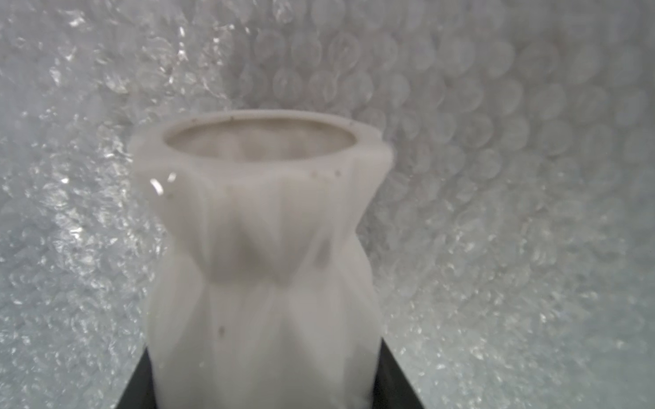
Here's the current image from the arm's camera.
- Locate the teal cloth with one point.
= not in this picture
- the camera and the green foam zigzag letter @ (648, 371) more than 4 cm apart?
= no green foam zigzag letter visible
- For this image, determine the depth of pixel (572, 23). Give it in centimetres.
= 9.0
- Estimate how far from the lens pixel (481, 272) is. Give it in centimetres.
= 12.2
